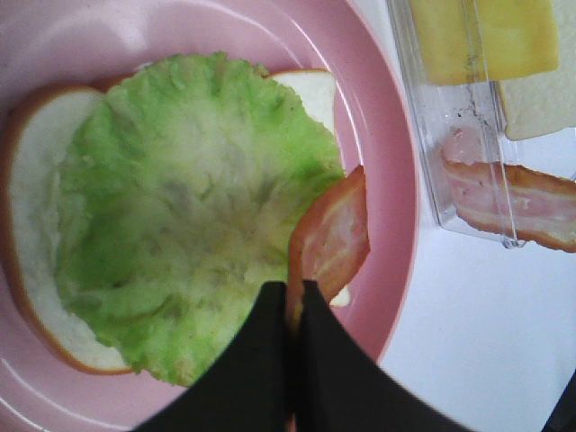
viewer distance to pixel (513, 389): 38cm
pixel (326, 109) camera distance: 19cm
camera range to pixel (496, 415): 36cm
